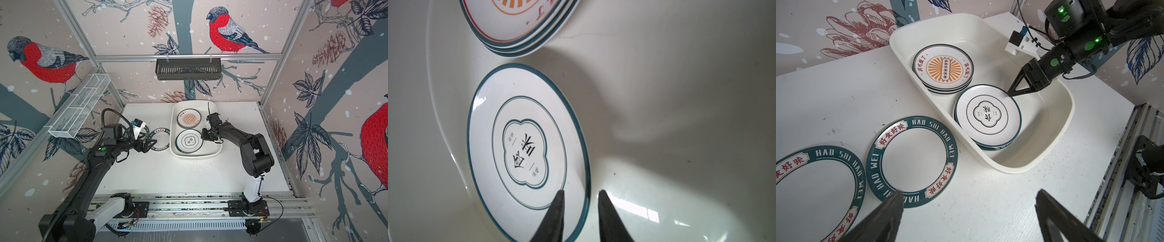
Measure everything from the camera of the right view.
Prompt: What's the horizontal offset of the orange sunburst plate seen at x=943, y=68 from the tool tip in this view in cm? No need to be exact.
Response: My estimate is 7 cm to the left.

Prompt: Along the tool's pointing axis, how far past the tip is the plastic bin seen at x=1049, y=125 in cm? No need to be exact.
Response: Around 27 cm to go.

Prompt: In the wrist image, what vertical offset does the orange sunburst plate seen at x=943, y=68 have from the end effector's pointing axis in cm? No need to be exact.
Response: 3 cm up in the wrist view.

